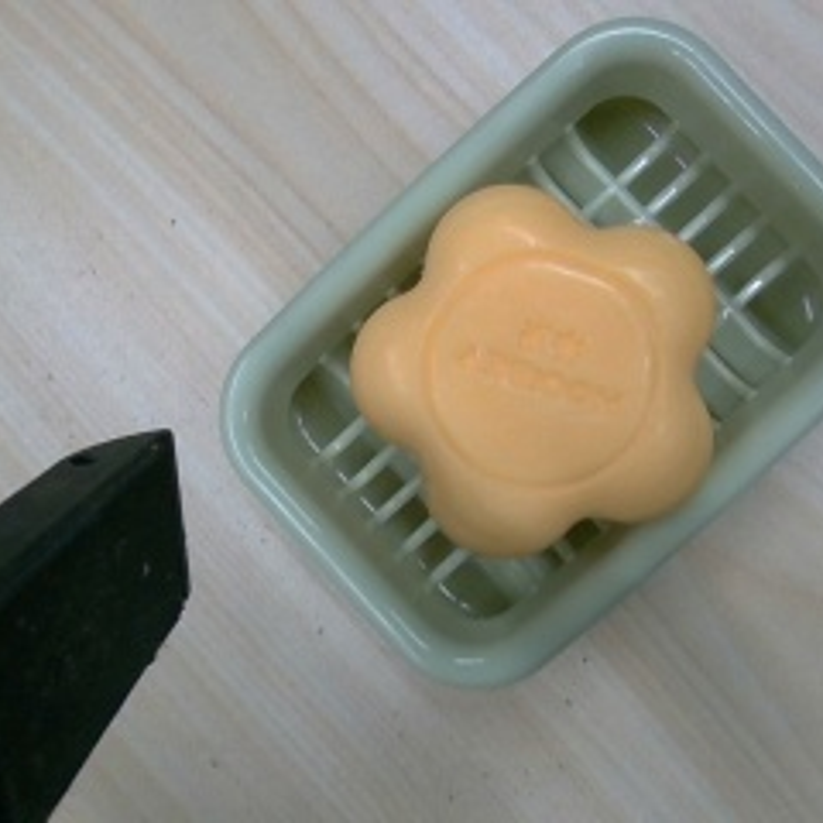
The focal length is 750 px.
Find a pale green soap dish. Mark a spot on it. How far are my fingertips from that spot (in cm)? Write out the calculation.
Where the fingertips would meet: pixel (530, 454), depth ≈ 11.2 cm
Pale green soap dish: pixel (293, 354), depth ≈ 14.6 cm
Forward = object depth − fingertip depth = 14.6 − 11.2 = 3.4 cm
Right of the fingertips ≈ -4.4 cm
Down from the fingertips ≈ -1.7 cm
Total distance = √(forward² + right² + down²) = √(3.4² + (-4.4)² + (-1.7)²) = 5.8 cm
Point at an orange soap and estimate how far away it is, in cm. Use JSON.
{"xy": [536, 365], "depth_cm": 12.1}
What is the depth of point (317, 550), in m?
0.14
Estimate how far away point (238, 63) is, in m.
0.18
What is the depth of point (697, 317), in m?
0.12
